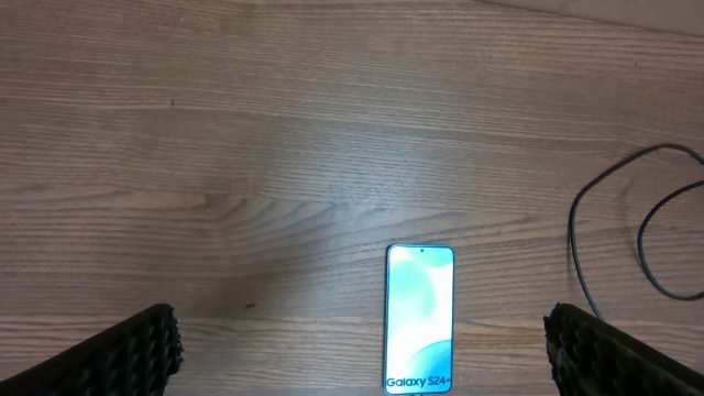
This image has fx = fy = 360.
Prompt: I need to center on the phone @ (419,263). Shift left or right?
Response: Right.

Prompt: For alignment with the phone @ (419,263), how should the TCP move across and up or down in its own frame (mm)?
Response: 71 mm right; 159 mm down.

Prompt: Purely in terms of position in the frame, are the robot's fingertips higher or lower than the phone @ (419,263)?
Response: Lower.

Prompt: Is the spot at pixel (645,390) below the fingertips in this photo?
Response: Yes.

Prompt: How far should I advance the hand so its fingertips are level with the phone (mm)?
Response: 243 mm.

